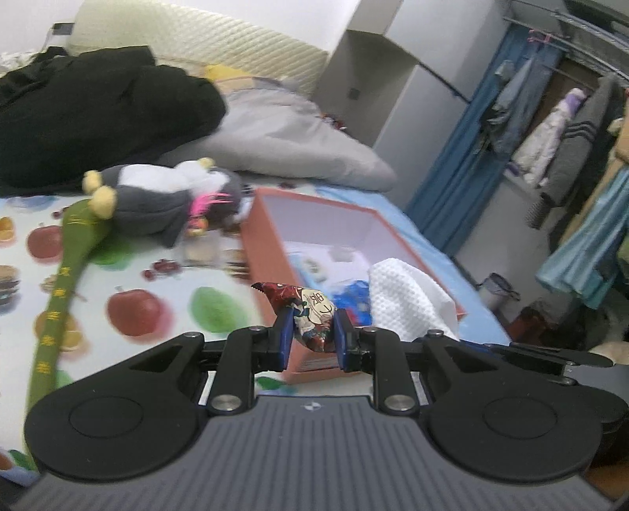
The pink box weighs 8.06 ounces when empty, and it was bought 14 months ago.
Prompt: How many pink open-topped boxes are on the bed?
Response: One

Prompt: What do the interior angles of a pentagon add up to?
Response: 540 degrees

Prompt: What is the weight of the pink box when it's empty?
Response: The pink box weighs 8.06 ounces when empty.

Prompt: Estimate the camera's range to the small red patterned pouch located at (310,310). Reply in plain English.
Response: Close to 15 cm.

Prompt: Find the distance between the fruit-print sheet located at (157,291) and the camera. Reply in plain English.
Response: That's 40 cm.

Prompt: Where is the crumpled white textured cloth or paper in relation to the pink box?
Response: It is draped at the near right edge of the pink box.

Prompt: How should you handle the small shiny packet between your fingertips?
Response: Hold it with a gentle grip so that its wrapper doesn't get crushed or torn.

Prompt: Roughly how far is the pink box located at (271,251) from the fruit-print sheet located at (157,291) in the actual scene? Reply in plain English.
Response: They're about 19 cm apart.

Prompt: Farther one, pixel (375,107) or the pink box located at (271,251)? Reply in plain English.
Response: I think pixel (375,107).

